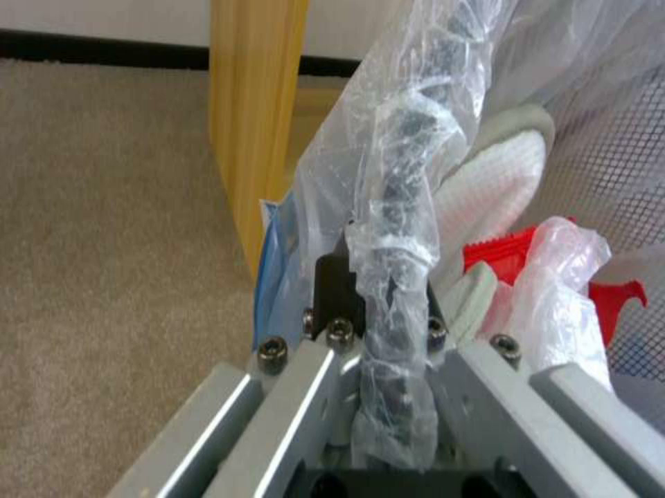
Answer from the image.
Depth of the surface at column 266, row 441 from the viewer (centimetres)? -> 6.8
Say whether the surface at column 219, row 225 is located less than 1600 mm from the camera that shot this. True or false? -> True.
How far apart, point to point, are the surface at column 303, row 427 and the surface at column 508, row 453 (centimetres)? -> 4.4
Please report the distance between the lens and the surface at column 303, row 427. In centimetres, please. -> 7.3
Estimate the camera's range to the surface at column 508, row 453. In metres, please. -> 0.072
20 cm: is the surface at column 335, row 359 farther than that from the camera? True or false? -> False.
